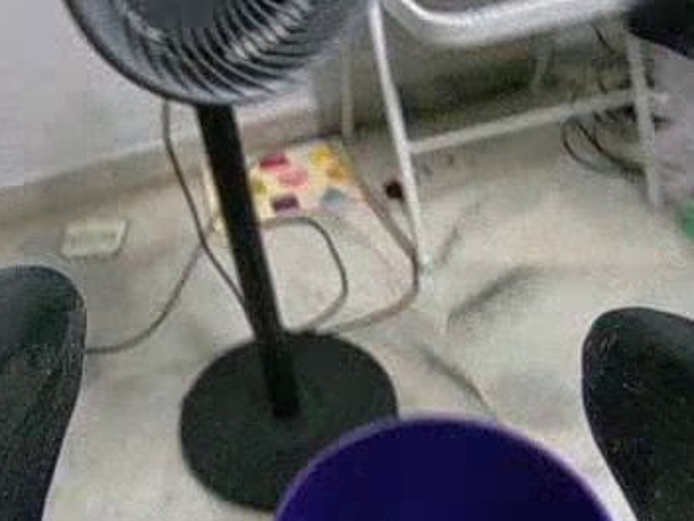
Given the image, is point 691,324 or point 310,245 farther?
point 310,245

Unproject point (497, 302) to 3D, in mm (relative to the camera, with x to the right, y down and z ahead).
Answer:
(210, 61, 1152)

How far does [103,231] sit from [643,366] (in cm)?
132.5

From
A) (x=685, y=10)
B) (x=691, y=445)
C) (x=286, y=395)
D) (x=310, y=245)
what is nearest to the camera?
(x=691, y=445)

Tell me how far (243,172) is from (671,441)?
28.72 inches

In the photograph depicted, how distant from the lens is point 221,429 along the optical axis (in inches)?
39.73

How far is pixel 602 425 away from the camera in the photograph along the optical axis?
0.336ft

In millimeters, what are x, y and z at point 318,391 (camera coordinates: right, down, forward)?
(-40, 171, 1039)

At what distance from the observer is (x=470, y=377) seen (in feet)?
3.480

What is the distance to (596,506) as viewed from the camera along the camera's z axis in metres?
0.613

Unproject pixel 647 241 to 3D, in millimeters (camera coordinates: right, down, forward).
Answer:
(442, -27, 1223)

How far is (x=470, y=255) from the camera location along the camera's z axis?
1.226 metres

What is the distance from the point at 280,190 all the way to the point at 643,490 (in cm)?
130.0

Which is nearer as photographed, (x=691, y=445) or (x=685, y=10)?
(x=691, y=445)

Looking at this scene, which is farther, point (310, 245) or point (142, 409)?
point (310, 245)

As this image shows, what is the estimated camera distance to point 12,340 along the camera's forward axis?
0.076m

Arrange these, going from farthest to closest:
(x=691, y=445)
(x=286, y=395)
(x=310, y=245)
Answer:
(x=310, y=245), (x=286, y=395), (x=691, y=445)

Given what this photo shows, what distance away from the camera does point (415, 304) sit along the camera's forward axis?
1.161 m

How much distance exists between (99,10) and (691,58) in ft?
1.284

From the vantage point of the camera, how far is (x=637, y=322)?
0.095 metres

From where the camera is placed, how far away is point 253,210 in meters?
0.821

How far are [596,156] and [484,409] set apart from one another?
1.834 ft

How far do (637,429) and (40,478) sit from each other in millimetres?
67
